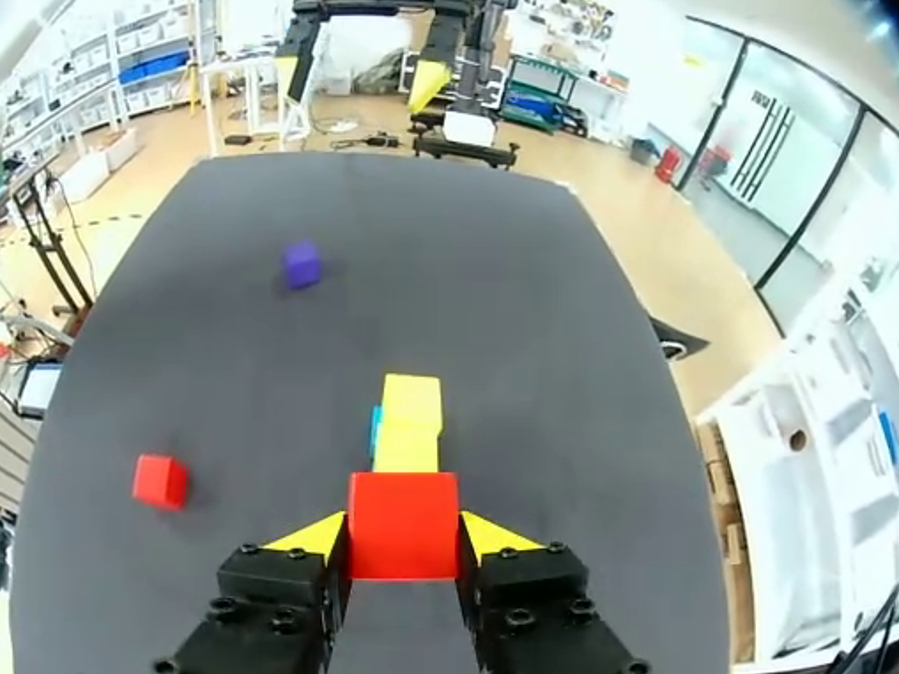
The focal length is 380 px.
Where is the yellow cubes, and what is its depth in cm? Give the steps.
Position in the image: (407, 423)
Endpoints: (378, 422), (440, 425)
Size in the image = √((440 - 378)² + (425 - 422)²) = 62 px
Real size ≈ 3.2 cm
Distance from the camera = focal length × real size / size in the image = 380 × 3.2 / 62 = 19.6 cm
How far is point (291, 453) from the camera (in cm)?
26.5
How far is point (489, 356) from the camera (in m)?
0.34
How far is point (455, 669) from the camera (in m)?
0.20
